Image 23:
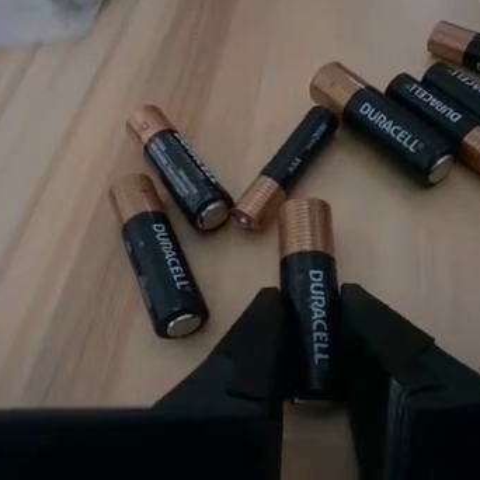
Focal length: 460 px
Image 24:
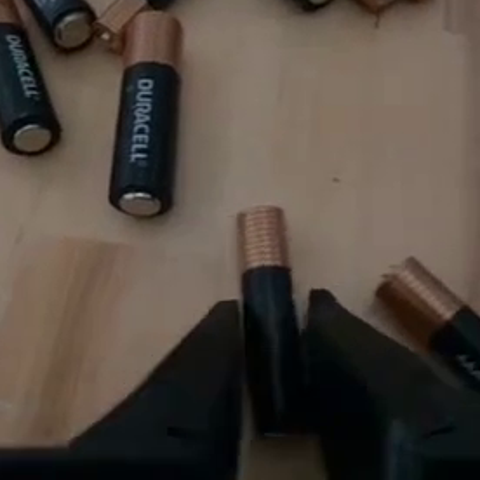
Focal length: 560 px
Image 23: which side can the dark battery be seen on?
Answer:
right
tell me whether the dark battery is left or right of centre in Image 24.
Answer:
left
